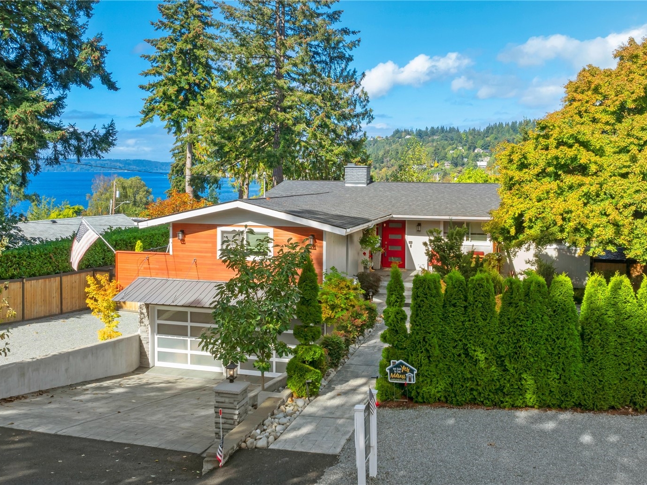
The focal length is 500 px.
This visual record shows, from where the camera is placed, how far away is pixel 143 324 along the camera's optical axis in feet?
49.6

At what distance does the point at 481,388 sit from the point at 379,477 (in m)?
3.05

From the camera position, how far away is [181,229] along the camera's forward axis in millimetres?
15985

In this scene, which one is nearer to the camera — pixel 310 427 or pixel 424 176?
pixel 310 427

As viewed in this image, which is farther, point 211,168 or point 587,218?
point 211,168

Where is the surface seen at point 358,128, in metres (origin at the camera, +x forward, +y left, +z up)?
(36.13, -2.57, 8.18)

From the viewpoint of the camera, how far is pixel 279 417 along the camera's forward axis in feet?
29.7

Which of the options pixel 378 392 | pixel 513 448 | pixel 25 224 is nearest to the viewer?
pixel 513 448

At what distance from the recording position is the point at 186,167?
35649 millimetres

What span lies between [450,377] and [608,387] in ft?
8.93

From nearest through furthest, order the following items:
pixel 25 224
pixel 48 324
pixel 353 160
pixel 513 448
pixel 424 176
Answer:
pixel 513 448
pixel 48 324
pixel 25 224
pixel 353 160
pixel 424 176

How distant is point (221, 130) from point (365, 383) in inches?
966

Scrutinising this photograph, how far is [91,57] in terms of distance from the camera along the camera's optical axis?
77.5 ft

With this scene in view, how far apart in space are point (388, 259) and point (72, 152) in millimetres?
15786

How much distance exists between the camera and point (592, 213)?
44.4 feet

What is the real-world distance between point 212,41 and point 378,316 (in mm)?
23477

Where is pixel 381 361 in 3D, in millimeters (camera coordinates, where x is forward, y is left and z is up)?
(9438, -1104, -2241)

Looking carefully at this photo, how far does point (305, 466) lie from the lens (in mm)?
7203

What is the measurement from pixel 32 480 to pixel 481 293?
733 cm

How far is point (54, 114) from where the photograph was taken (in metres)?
23.5

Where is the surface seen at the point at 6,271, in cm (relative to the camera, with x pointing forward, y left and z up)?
(1762, 1056, -96)

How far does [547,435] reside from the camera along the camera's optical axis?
7749mm

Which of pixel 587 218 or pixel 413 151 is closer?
pixel 587 218
